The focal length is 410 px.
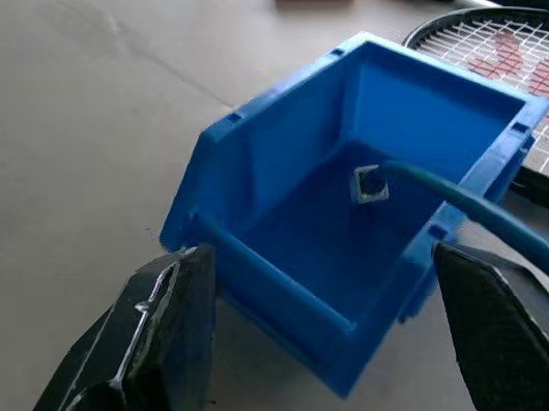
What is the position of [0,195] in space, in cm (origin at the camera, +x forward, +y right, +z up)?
(27.7, -18.7, 0.7)

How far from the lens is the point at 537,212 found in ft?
0.869

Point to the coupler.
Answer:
(368, 185)

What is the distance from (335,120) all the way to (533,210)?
0.144m

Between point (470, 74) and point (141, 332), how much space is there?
0.241 metres

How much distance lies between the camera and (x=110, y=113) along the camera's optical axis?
34.2cm

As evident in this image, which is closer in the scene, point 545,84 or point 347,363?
point 347,363

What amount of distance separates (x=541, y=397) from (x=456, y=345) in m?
0.027

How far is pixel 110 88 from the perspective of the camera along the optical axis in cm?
36.8

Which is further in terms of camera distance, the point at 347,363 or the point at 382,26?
the point at 382,26

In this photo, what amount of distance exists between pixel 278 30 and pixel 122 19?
17.7 centimetres

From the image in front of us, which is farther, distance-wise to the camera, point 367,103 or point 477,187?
point 367,103

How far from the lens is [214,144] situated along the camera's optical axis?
0.189m

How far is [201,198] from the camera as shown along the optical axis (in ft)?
0.647

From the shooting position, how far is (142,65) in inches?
15.48

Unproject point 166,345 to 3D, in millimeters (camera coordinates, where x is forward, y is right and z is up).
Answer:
(61, -16, -21)

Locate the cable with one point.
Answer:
(489, 218)

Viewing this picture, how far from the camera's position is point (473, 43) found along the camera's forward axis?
1.268 feet

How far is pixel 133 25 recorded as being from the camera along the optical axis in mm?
447
